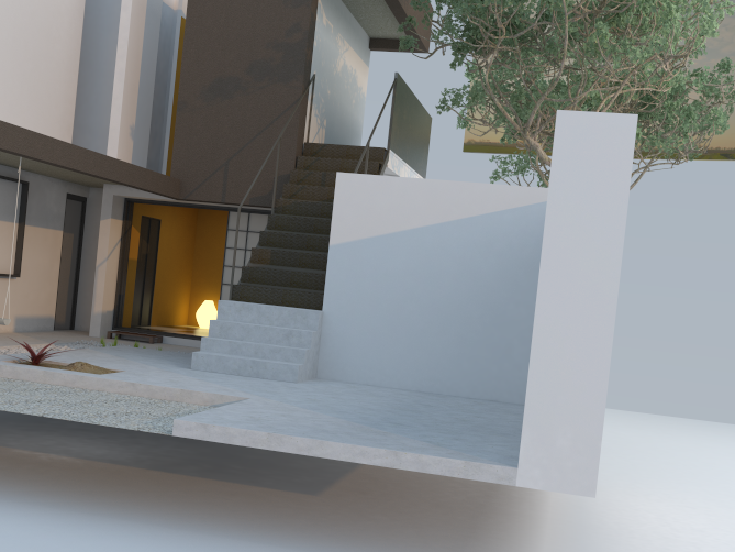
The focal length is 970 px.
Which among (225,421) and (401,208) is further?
(401,208)

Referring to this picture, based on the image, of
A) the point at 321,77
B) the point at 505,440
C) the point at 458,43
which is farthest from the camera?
the point at 321,77

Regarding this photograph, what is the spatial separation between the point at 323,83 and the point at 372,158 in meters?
1.66

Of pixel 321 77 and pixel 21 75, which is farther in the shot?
pixel 321 77

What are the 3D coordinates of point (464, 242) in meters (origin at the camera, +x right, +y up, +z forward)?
(1.01, 0.35, 10.23)

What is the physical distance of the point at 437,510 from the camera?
8.03 meters

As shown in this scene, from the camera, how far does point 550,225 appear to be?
607 cm

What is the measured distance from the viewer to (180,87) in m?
13.3

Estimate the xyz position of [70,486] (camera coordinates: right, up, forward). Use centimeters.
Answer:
(-232, -164, 747)

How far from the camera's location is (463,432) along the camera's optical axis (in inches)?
292

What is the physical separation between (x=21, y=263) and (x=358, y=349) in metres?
5.26

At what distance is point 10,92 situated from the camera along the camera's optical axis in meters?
12.5

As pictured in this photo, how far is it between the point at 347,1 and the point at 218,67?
244 centimetres

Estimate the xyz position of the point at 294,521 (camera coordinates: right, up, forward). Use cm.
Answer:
(-54, -182, 713)

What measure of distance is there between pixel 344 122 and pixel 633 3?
518 centimetres

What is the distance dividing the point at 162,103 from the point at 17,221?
4.79m

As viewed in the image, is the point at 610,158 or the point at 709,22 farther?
the point at 709,22

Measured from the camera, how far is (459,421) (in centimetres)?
807

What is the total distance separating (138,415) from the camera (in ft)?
23.9

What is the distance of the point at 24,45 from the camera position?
12.7m

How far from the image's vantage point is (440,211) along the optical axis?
1029cm

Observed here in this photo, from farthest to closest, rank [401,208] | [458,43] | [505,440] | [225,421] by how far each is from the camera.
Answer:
[458,43] → [401,208] → [505,440] → [225,421]

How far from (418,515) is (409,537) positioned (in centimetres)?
75
